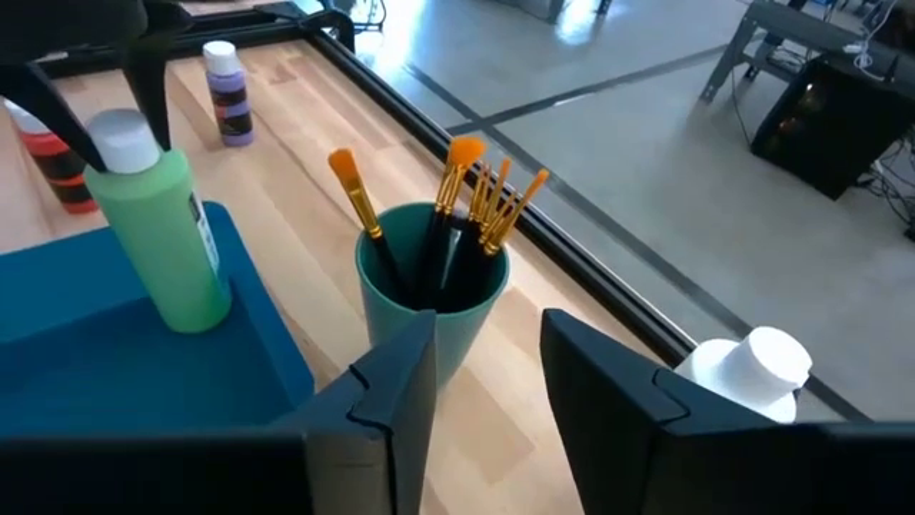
moving the gripper 3 in forward: do the fingertips end up short of the light-green bottle at (147,199)?
1: Yes
2: No
1
In relation to the light-green bottle at (147,199), is the white bottle at (754,371) right or left in the image?
1: right
2: left
1
which way vertically in the image should the gripper go to back away from the white bottle at (754,371), down or up?
1: down
2: up
2
To get to the white bottle at (754,371), does the light-green bottle at (147,199) need to travel up or down in the frame?
1: up
2: down
2
